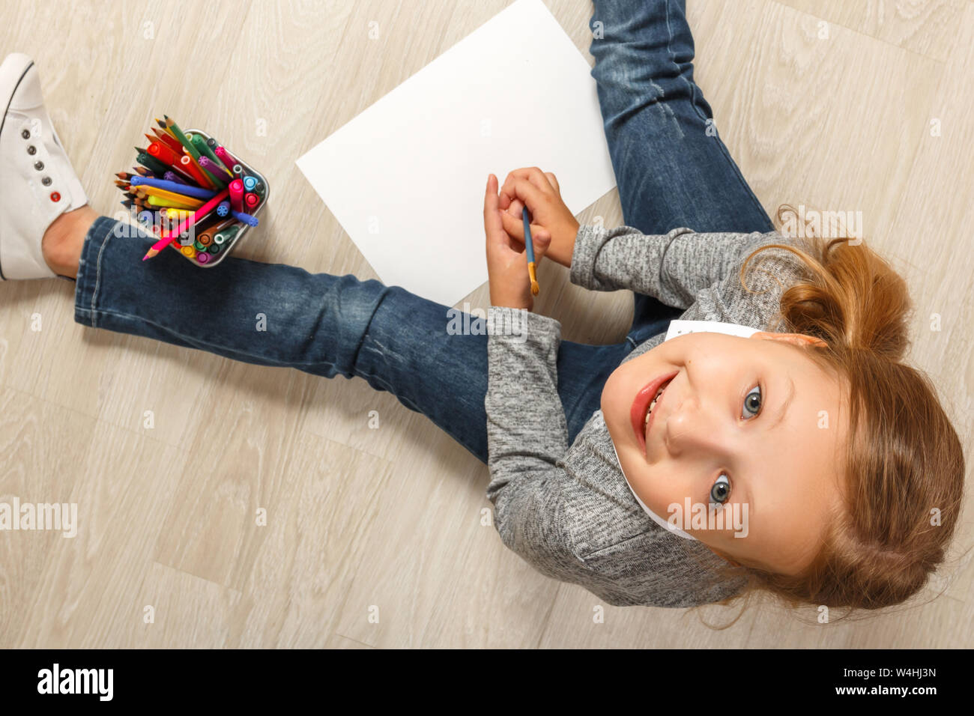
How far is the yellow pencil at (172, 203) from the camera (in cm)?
54.9
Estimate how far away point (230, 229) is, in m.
0.619
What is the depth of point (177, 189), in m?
0.553
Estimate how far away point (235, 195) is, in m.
0.577
